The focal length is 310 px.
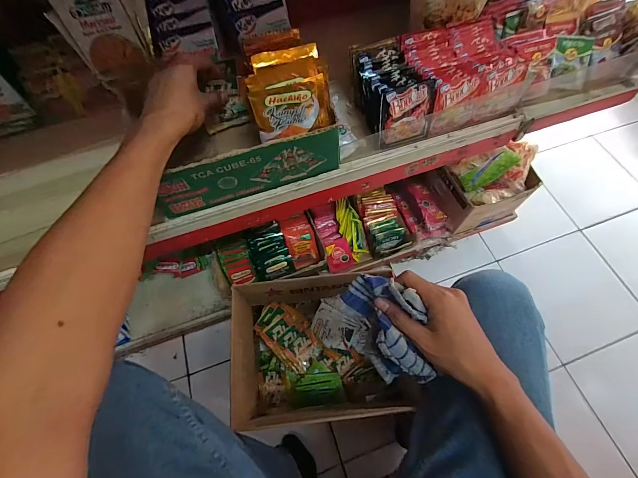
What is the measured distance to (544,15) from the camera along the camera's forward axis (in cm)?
48.0

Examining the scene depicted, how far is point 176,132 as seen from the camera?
0.322m

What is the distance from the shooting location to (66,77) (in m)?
0.504

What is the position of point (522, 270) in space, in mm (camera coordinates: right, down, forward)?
(784, 120, 1188)

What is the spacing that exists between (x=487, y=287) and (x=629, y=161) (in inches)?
55.56

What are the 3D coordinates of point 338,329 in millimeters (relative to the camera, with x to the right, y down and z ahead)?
(45, 202, 717)

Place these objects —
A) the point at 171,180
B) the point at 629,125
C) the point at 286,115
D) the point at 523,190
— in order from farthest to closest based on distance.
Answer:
the point at 629,125, the point at 523,190, the point at 171,180, the point at 286,115

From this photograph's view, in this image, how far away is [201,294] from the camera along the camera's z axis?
839mm

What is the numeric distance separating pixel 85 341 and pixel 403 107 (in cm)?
41.3

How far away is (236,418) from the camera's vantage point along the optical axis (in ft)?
1.763

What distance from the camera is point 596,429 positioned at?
72.8 centimetres

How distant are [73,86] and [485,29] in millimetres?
653

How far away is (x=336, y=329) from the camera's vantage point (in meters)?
0.718

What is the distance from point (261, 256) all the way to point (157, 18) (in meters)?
0.502

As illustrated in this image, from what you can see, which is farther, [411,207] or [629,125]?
[629,125]

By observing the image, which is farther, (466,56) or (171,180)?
(466,56)

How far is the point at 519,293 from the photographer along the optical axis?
15.24 inches

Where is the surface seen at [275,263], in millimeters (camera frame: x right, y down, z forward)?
(-99, 55, 731)

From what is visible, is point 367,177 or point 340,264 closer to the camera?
point 367,177

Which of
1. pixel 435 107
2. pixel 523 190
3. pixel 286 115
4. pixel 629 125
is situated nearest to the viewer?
pixel 286 115

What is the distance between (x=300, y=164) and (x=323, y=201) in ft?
0.314

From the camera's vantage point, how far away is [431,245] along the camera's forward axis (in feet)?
2.807

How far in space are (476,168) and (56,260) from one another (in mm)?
795
